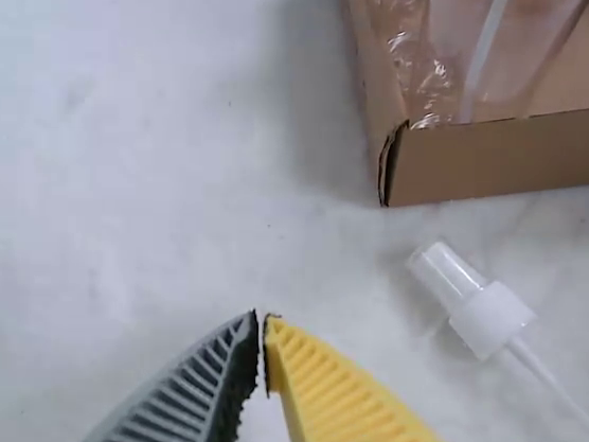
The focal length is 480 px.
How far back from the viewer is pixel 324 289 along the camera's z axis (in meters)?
0.18

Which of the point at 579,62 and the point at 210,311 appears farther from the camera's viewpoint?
the point at 579,62

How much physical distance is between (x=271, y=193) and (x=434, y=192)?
6.6 cm

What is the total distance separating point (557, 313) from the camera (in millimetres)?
170

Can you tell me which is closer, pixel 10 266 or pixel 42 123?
pixel 10 266

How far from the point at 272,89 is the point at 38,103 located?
0.12 m

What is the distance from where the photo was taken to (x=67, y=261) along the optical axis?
193mm

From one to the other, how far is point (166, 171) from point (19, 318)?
8.2cm

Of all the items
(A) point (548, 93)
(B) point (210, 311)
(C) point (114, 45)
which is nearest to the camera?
(B) point (210, 311)

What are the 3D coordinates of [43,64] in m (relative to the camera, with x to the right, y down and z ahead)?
(-0.130, -0.081, 0.250)

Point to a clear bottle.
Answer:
[448,54]

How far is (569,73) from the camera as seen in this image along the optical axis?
0.22 meters

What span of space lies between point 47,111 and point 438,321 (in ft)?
0.67

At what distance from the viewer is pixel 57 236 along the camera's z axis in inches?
7.82

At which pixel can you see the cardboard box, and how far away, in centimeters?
[500, 155], 16.5 centimeters

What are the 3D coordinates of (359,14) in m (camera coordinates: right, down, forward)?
(0.026, -0.081, 0.192)

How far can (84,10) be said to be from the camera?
0.27 meters

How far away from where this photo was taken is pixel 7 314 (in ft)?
0.60

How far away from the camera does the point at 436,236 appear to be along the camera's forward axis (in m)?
0.19
